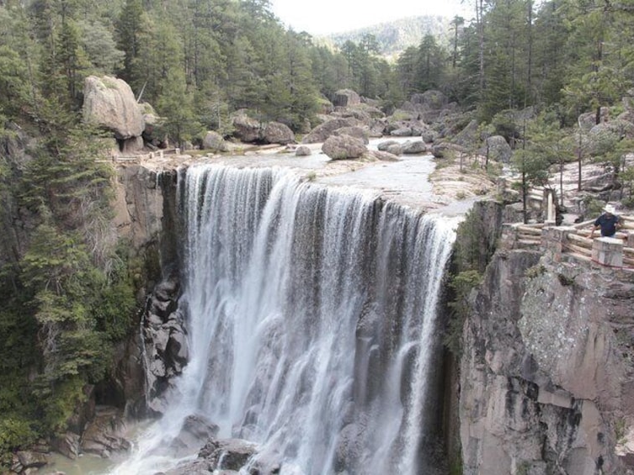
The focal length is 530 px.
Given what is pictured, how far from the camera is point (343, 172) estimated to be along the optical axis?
29.4 m

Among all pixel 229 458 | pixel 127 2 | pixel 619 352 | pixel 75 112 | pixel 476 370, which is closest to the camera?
pixel 619 352

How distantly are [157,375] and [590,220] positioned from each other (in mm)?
20923

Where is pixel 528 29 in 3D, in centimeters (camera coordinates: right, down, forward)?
(1502, -1480, 3806)

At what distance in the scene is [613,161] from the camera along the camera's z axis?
16.7 metres

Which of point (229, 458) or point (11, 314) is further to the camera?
point (11, 314)

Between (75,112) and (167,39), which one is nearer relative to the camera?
(75,112)

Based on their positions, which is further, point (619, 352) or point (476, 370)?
point (476, 370)

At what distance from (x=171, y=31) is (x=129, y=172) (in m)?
22.2

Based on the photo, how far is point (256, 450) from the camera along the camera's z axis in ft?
69.4

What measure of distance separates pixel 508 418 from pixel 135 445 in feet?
54.9

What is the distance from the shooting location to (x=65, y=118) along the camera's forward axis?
24.9m

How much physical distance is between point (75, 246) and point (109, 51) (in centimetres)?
1954

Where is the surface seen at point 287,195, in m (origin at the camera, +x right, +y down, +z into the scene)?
(-1.40, -2.00, 25.02)

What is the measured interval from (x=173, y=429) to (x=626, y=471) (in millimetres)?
19480

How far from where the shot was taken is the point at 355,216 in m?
21.4

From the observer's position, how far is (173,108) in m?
35.5

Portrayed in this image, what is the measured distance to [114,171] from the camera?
26.9 metres

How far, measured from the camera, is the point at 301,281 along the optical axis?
929 inches

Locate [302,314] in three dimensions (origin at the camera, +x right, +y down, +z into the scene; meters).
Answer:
(-0.64, 3.42, 23.32)

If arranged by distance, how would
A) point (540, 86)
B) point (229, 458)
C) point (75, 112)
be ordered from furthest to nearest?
1. point (540, 86)
2. point (75, 112)
3. point (229, 458)

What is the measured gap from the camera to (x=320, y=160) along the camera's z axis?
34.0m

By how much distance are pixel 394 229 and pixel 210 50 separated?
39.2 metres
